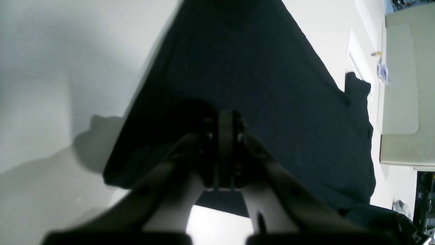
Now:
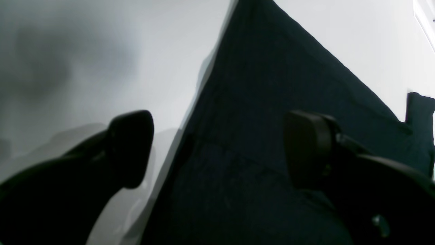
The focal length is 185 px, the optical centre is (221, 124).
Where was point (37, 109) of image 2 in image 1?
out of view
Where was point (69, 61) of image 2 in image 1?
out of view
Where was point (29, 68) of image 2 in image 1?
out of view
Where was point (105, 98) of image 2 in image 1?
out of view
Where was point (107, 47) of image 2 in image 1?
out of view
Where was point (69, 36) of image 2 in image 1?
out of view
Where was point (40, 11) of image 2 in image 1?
out of view
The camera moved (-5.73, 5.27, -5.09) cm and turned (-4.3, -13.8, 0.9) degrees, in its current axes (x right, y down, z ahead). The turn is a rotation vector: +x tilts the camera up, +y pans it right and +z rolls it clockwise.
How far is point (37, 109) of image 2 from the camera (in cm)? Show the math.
Match in image 1: out of view, so can't triangulate
Estimated depth: about 15.4 cm
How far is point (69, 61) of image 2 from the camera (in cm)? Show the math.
Match in image 1: out of view, so can't triangulate
Estimated depth: about 16.3 cm
